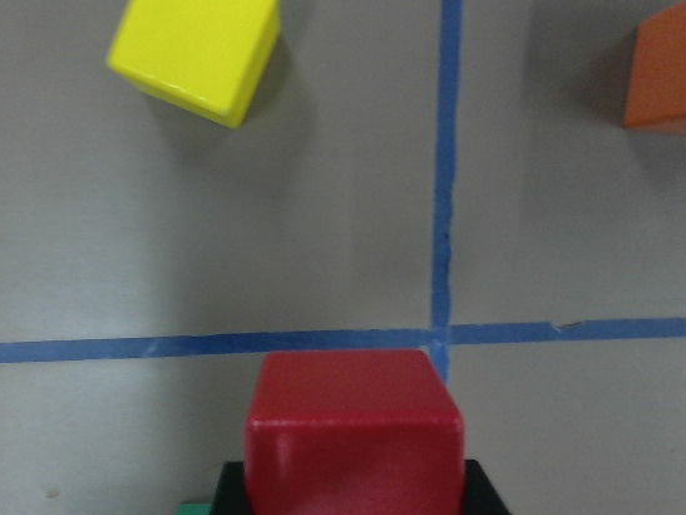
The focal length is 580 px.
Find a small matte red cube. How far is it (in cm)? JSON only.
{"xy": [354, 441], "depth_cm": 13.2}
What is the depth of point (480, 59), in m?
0.265
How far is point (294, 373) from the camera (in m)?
0.158
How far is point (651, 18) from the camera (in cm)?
25.6
